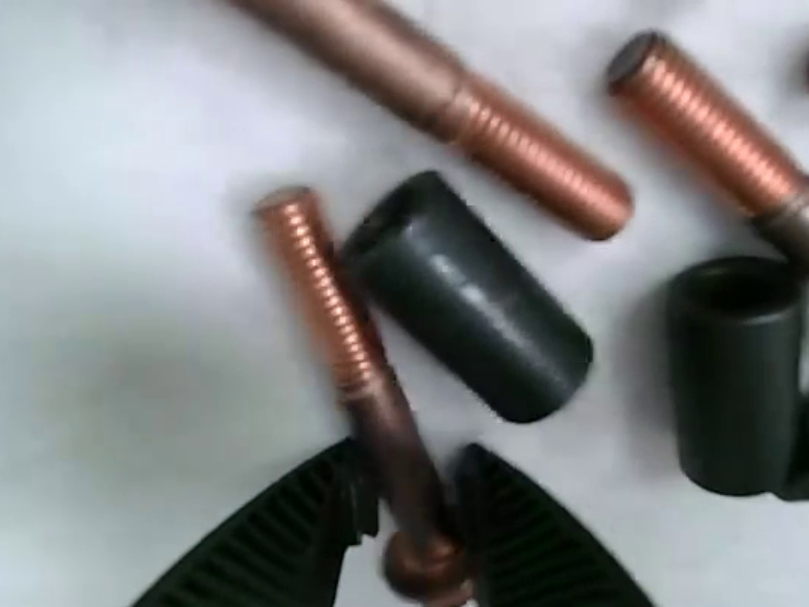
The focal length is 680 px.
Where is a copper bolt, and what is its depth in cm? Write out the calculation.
Position in the image: (359, 38)
Endpoints: (417, 127), (461, 64)
Span in the image = √((461 − 417)² + (127 − 64)²) = 77 px
True span ≈ 1.0 cm
Distance from the camera = focal length × true span / span in the image = 680 × 1.0 / 77 = 8.8 cm
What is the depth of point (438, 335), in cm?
11.1
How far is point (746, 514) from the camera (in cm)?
14.7
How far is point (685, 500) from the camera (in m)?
0.145
